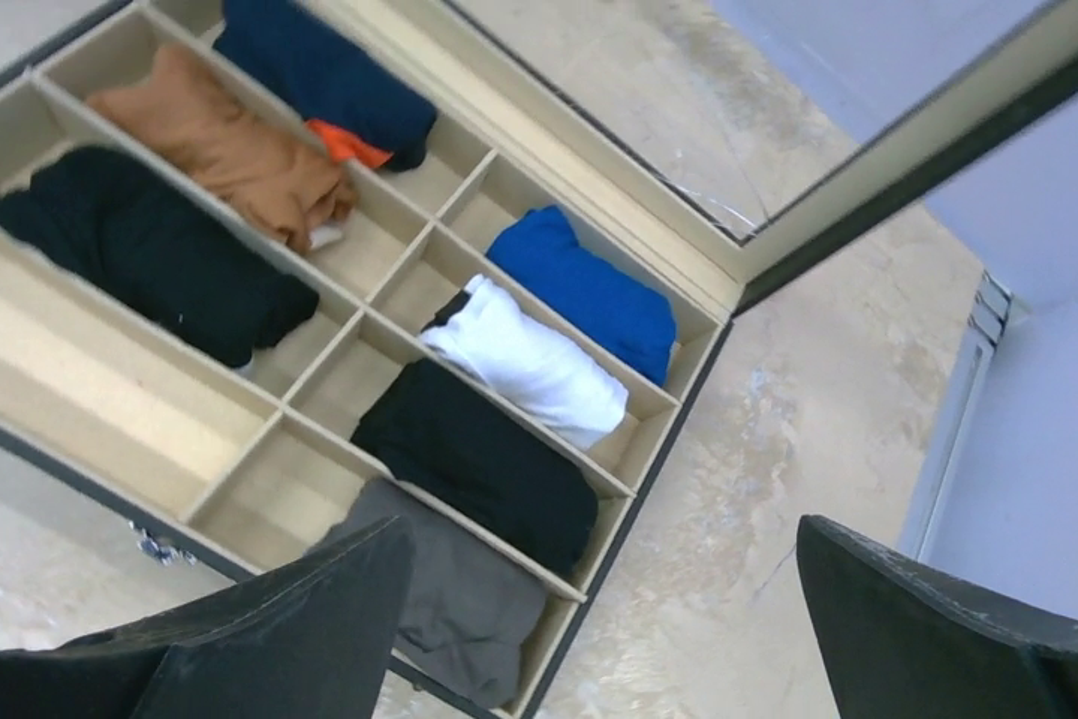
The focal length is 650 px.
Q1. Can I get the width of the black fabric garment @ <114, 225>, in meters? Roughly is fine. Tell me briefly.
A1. Looks like 0.05 metres.

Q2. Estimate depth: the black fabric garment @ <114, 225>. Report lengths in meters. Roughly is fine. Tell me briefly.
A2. Around 0.27 metres.

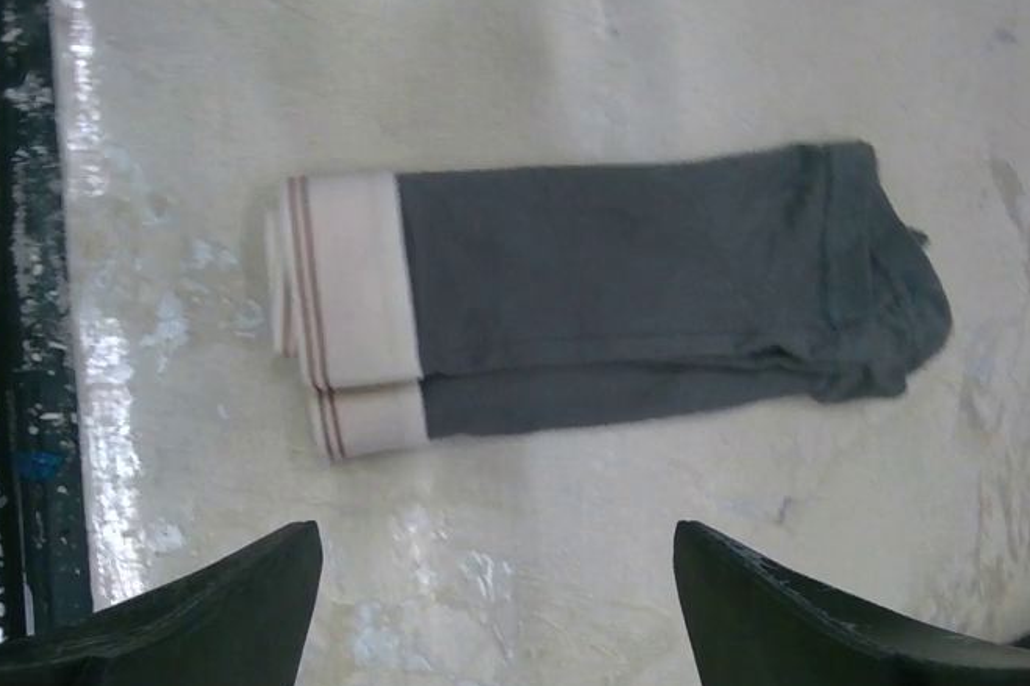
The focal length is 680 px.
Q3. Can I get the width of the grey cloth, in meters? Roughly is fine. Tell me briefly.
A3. Looks like 0.09 metres.

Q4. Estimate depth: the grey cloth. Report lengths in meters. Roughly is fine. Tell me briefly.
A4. Around 0.24 metres.

